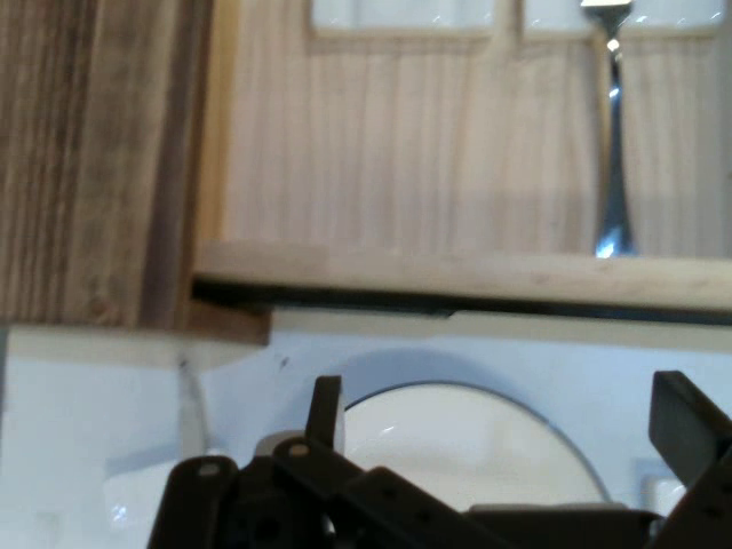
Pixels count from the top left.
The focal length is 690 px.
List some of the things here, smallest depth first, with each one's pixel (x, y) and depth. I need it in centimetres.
silver fork: [615, 238], 37.1 cm
white plate: [464, 446], 38.5 cm
wooden drawer: [444, 167], 39.5 cm

